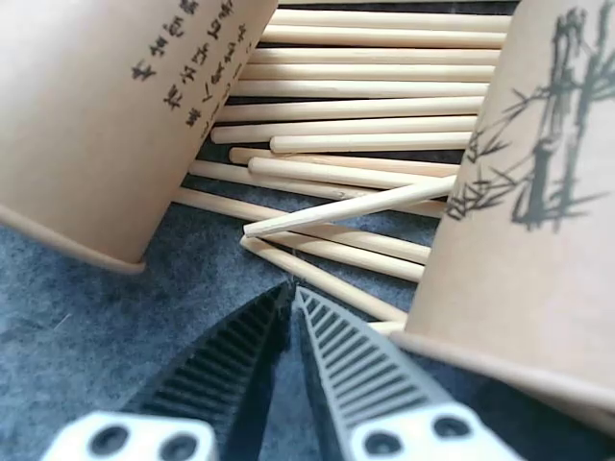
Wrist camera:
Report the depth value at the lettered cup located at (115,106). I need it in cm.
Looks like 9.2 cm.

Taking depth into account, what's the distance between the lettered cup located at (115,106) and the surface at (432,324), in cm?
My estimate is 8.0 cm.

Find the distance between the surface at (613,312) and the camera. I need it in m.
0.060 m or so.

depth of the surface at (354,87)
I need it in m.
0.141 m.

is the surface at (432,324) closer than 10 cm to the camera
yes

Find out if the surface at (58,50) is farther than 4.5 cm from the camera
yes

